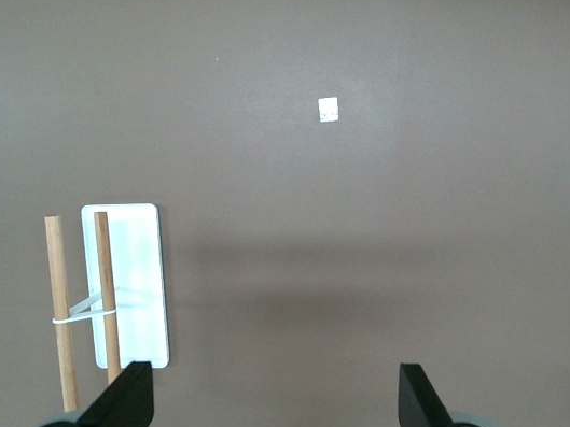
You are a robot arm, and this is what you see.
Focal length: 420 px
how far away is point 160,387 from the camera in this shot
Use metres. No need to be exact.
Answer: 0.63 m
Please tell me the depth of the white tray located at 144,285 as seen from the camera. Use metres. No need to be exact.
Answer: 0.60 m
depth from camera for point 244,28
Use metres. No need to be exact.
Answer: 0.55 m
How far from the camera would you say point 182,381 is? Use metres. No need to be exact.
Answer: 0.62 m
